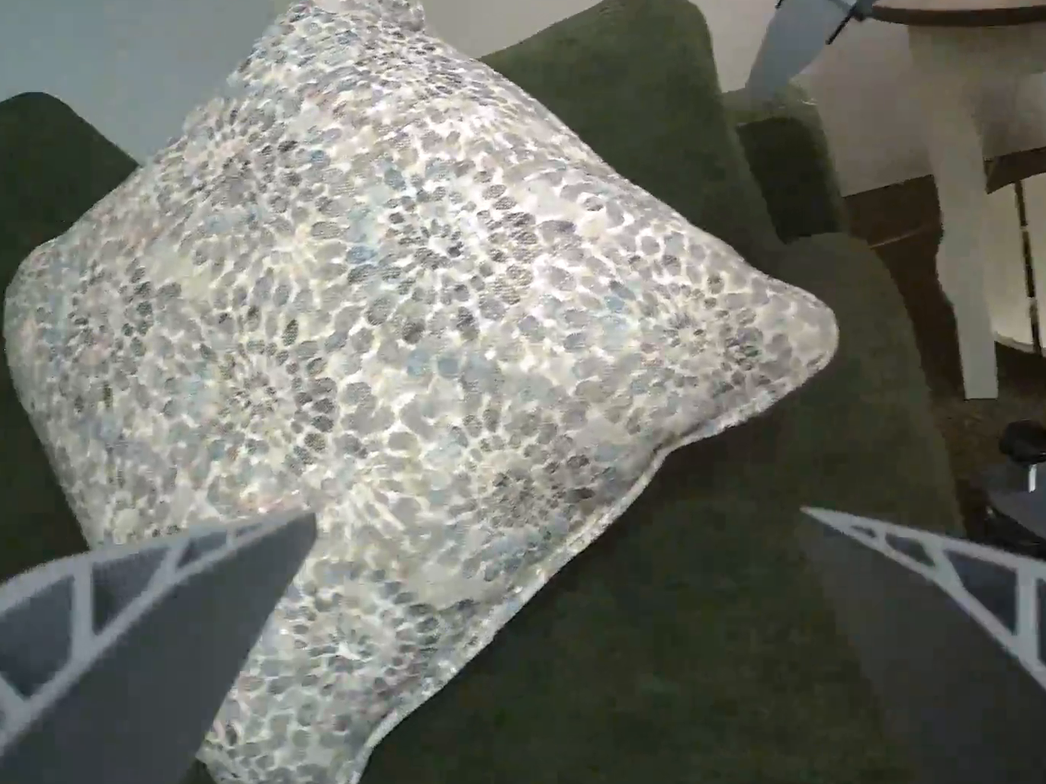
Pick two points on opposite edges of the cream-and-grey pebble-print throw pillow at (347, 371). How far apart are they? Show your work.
Actual span ≈ 34.0 cm
Edge pixels: (152, 158), (544, 587)
Apparent span = sqrt((544 - 152)^2 + (587 - 158)^2) = 581 px
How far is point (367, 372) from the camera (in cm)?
35.1
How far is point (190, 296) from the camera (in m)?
0.380
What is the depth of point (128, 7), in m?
1.222
